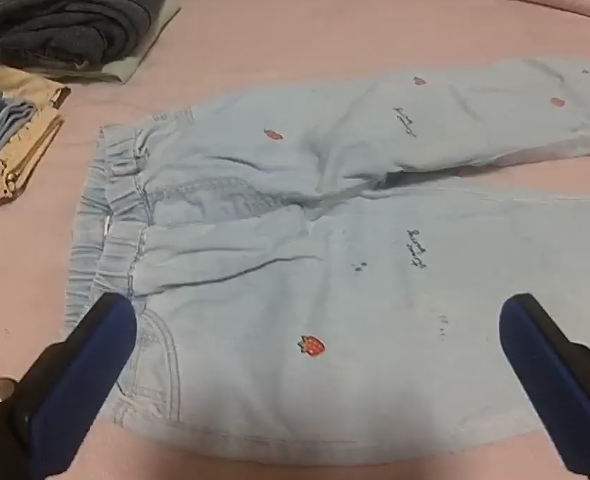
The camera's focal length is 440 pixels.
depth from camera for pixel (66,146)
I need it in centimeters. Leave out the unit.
38.1
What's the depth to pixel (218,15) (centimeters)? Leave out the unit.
51.0
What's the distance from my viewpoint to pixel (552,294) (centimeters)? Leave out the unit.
27.3
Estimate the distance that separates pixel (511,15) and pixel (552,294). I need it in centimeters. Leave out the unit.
43.8
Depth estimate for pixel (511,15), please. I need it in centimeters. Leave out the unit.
49.7
